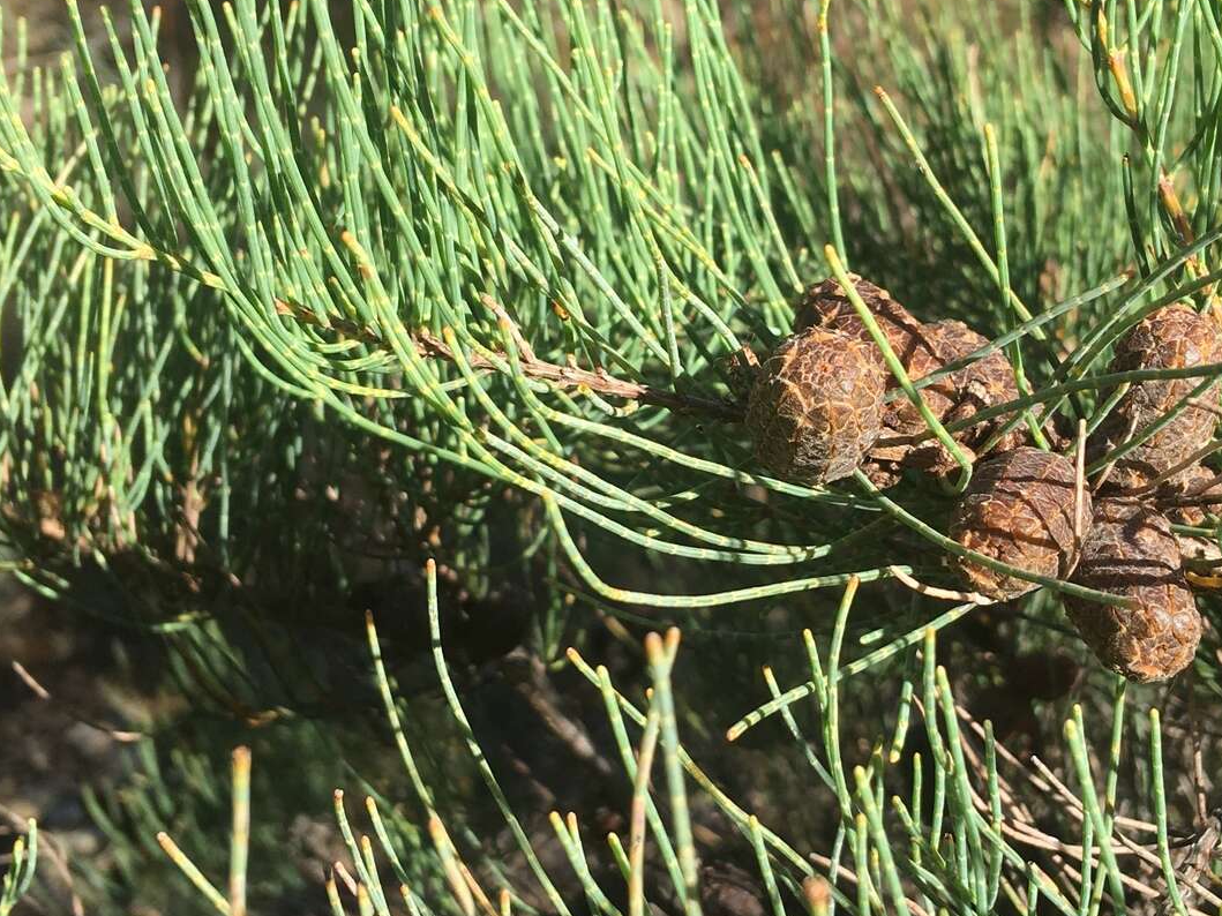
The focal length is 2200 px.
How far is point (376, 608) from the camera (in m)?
0.685
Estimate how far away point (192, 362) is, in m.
0.637
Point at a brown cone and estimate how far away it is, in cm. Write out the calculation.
Pixel: (1138, 588)
Edges: (1114, 496), (1154, 683)
Size in the image = √((1154 − 1114)² + (683 − 496)²) = 191 px
Physical size ≈ 3.5 cm
Distance from the camera = focal length × physical size / size in the image = 2200 × 3.5 / 191 = 40.3 cm
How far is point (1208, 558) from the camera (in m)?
0.416
